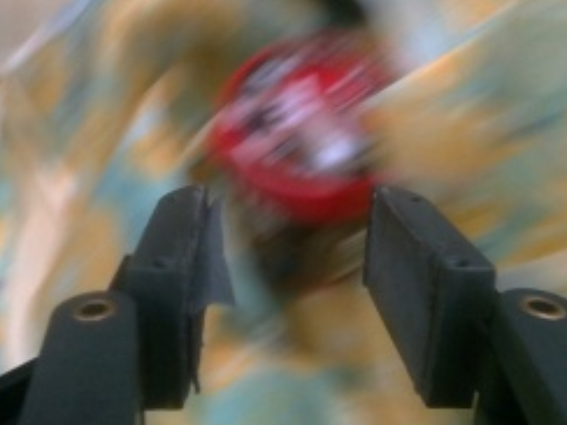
Prompt: Tell me how much more distant pixel (163, 40) is than pixel (482, 349). Use centimetres.
Response: about 11.6 centimetres

Prompt: distance from camera to pixel (224, 24)? Use centimetres.
Response: about 19.2 centimetres

Prompt: How far into the scene is pixel (463, 317), counting from the camera? Use centimetres.
Response: about 7.7 centimetres

Prompt: Which of these two is further from the camera: pixel (29, 221), pixel (98, 333)?
Response: pixel (29, 221)

Prompt: What distance is pixel (561, 344) from the camera at? Use centimetres.
Response: about 6.6 centimetres

